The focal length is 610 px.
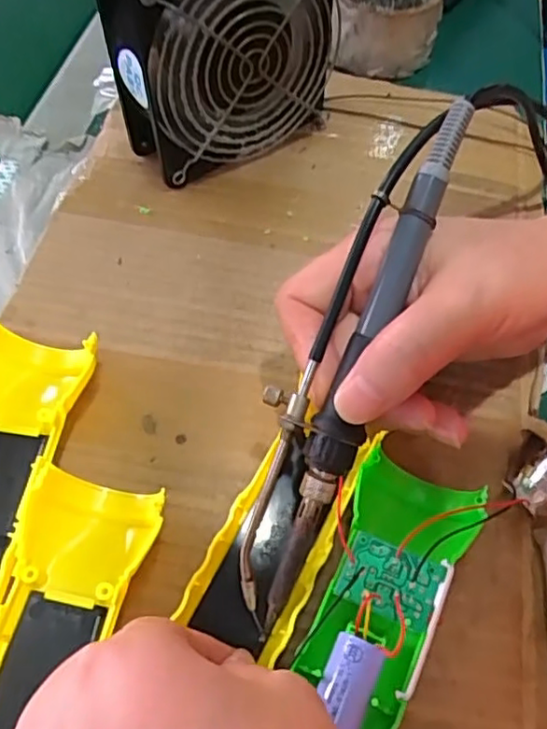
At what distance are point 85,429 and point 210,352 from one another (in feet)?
0.23

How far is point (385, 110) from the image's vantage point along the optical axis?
16.14 inches

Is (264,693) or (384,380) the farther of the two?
(384,380)

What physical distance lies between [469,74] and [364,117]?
0.14 metres

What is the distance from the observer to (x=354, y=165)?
384 millimetres

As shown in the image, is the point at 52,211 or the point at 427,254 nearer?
the point at 427,254

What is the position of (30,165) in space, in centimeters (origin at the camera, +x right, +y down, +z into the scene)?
(-14.9, -12.3, 38.6)

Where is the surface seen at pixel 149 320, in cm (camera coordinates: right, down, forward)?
(-6.3, -2.3, 31.9)

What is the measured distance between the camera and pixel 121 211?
1.184 ft

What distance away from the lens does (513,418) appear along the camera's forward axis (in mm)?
295

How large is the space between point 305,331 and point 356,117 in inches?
9.05

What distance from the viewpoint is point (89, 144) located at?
1.299 ft

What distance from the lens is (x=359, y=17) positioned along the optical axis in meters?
0.40

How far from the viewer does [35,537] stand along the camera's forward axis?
0.24 metres

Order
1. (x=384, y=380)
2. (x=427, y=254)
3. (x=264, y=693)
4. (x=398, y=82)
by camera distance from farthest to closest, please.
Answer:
(x=398, y=82)
(x=427, y=254)
(x=384, y=380)
(x=264, y=693)

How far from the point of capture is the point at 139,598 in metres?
0.25

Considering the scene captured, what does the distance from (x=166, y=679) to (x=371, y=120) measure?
1.192 feet

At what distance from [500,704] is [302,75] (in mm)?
331

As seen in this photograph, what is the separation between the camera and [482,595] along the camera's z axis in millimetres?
251

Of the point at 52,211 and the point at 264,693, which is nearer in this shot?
the point at 264,693

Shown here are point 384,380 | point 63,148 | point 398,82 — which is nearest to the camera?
point 384,380

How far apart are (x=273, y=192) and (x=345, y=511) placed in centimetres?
20.4

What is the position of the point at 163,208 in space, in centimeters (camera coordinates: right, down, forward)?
(-6.4, -9.1, 36.1)
